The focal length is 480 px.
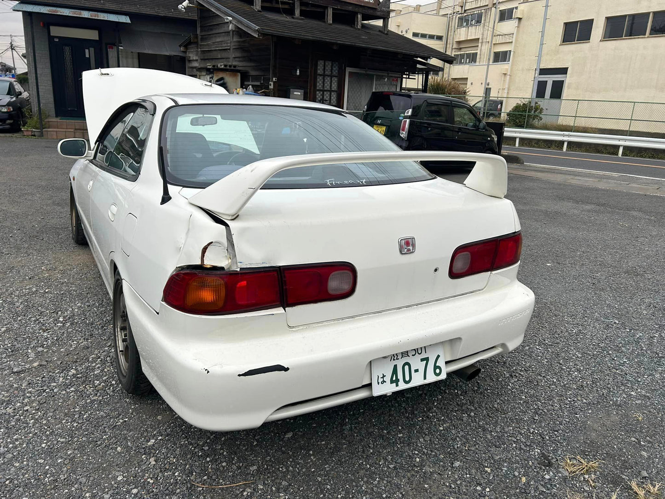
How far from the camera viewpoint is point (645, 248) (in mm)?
5273

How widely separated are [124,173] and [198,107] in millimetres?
515

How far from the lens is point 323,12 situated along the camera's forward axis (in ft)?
45.4

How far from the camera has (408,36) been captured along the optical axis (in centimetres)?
4769

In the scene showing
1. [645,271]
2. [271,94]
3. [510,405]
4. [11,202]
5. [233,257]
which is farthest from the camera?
[271,94]

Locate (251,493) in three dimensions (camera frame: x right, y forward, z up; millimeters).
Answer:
(-302, 1788, -903)

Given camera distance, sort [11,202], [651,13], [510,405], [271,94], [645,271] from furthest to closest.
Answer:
[651,13], [271,94], [11,202], [645,271], [510,405]

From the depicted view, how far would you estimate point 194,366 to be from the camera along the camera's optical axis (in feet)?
5.28

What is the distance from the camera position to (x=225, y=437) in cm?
207

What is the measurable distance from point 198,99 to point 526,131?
64.1ft

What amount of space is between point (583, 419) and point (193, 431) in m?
1.82

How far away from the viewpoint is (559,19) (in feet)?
94.2

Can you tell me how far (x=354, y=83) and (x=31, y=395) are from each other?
13.0m

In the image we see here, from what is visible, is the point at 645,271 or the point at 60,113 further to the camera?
the point at 60,113

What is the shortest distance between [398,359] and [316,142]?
48.3 inches

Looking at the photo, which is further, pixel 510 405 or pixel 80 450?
pixel 510 405

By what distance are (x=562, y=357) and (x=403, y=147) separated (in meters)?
7.07

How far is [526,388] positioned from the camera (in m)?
2.54

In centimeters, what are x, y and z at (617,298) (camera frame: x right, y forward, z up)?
(225, 380, -39)

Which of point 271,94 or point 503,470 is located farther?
point 271,94

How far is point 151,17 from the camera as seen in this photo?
14.5 meters

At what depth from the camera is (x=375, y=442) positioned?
210 centimetres

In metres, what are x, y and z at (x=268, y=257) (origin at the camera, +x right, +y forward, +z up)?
(-0.22, 1.64, -0.03)
